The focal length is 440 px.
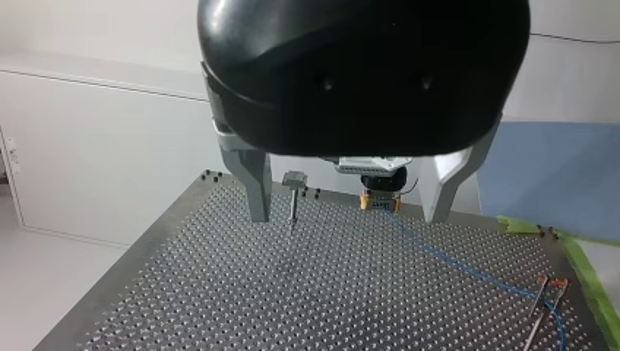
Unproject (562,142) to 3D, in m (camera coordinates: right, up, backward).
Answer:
(0.738, 0.140, -1.333)

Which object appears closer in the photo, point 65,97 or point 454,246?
point 454,246

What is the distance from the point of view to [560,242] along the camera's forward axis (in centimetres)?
95.5

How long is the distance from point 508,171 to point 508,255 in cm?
44.4

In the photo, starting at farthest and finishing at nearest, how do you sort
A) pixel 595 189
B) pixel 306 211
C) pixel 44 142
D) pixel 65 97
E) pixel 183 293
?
pixel 44 142 > pixel 65 97 > pixel 595 189 > pixel 306 211 > pixel 183 293

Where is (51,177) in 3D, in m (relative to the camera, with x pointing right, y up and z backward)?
(-1.046, 0.046, -1.773)

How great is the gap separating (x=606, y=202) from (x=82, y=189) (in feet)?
5.842

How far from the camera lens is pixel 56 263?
177.0 centimetres

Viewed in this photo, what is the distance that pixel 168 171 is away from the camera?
5.447 ft

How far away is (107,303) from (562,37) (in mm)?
1433

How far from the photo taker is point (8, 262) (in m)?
1.745

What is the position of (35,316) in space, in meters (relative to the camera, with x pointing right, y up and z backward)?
(-0.954, -0.435, -1.521)

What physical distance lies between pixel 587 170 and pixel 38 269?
6.306ft

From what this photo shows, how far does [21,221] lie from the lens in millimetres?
1918

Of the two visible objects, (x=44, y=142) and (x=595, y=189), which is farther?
(x=44, y=142)

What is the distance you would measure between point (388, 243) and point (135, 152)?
1140 mm

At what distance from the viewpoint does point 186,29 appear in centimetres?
155.5

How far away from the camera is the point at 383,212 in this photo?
988 mm

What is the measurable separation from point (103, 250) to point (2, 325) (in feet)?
1.549

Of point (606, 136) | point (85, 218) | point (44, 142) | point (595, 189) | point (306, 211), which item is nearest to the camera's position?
point (306, 211)

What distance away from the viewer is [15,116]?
1.659 metres

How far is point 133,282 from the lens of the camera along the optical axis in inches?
27.57

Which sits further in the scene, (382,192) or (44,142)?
(44,142)
